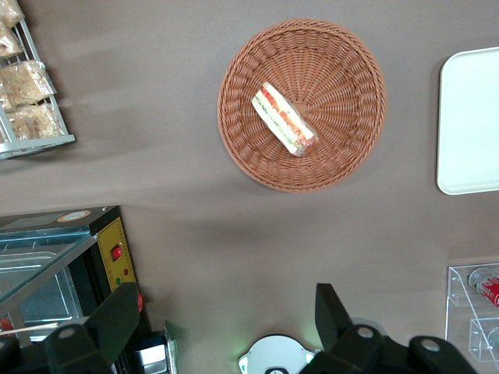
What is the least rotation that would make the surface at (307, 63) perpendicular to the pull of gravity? 3 degrees
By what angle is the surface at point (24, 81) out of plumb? 75 degrees
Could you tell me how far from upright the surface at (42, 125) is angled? 69 degrees
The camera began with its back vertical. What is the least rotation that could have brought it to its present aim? 75 degrees
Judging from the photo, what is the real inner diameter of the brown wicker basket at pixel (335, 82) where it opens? 0.274 m
